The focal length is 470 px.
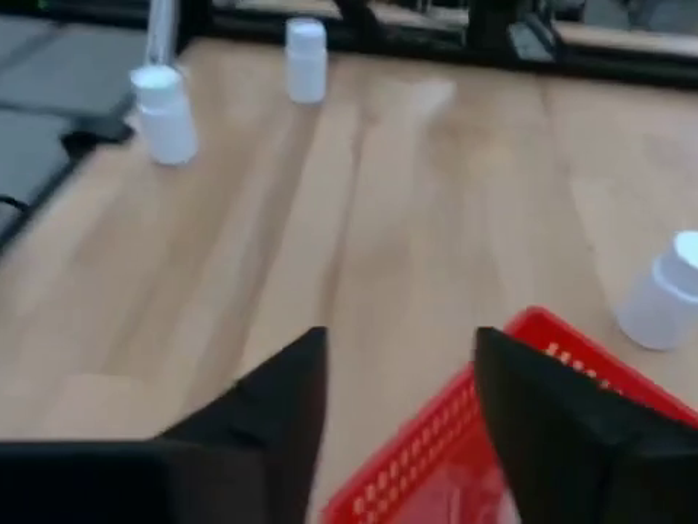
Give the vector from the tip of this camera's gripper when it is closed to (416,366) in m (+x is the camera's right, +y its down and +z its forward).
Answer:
(0.029, 0.043, 0.172)

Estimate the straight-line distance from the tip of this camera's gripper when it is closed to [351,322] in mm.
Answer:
194

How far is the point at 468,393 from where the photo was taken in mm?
225

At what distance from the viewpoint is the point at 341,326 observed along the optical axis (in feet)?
0.98

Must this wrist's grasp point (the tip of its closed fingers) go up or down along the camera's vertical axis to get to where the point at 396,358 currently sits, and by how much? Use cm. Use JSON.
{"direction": "down", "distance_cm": 3.9}

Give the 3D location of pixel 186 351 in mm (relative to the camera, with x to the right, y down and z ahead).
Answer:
(-97, 53, 280)

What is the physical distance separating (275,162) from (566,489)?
38.5 cm

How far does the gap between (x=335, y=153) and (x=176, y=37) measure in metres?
0.29

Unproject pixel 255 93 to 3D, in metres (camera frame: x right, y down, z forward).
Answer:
(-0.100, -0.179, 0.504)

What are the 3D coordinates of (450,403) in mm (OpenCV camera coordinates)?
(46, 65, 213)

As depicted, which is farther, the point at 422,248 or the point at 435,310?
the point at 422,248

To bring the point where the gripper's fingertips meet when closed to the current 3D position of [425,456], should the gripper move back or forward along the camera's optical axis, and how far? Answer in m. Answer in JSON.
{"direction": "forward", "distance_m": 0.110}

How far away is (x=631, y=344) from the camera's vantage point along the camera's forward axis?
29.9 centimetres

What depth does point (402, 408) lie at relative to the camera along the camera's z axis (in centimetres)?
26.1

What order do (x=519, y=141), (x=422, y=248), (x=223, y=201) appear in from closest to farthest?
(x=422, y=248) < (x=223, y=201) < (x=519, y=141)

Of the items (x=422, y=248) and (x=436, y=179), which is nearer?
(x=422, y=248)

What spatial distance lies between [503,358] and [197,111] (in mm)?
460

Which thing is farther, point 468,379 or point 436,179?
point 436,179

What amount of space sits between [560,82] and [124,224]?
51.1cm

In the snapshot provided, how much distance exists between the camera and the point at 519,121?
0.49 m

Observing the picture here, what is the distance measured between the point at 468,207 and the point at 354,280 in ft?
0.42

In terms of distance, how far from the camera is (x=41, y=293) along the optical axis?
306mm

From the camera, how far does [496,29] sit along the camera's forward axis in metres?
0.55

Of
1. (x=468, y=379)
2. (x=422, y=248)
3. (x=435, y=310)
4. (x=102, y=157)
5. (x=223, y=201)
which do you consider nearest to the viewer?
(x=468, y=379)

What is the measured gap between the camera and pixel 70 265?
32.4 centimetres

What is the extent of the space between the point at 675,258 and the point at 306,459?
0.27 m

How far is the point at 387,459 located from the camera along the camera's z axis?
187mm
